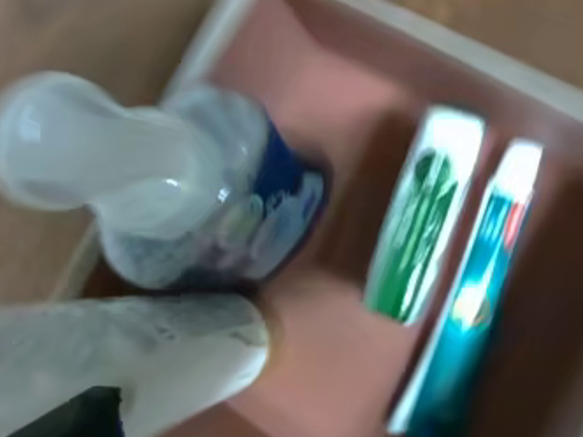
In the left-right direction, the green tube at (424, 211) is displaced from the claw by three centimetres right.
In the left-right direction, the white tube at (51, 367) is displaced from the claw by eight centimetres left.
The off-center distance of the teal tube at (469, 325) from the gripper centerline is five centimetres right.
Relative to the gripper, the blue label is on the left.
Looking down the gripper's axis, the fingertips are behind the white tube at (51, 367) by five centimetres.
